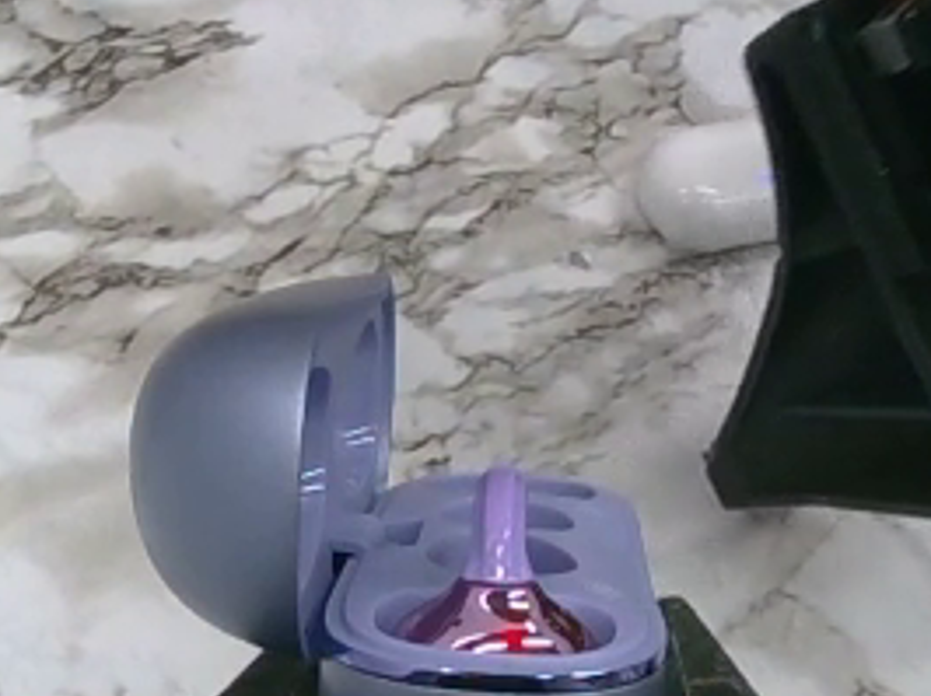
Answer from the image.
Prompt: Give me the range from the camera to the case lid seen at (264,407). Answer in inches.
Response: 4.9in

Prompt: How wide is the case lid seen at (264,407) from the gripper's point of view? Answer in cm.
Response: 2.6cm

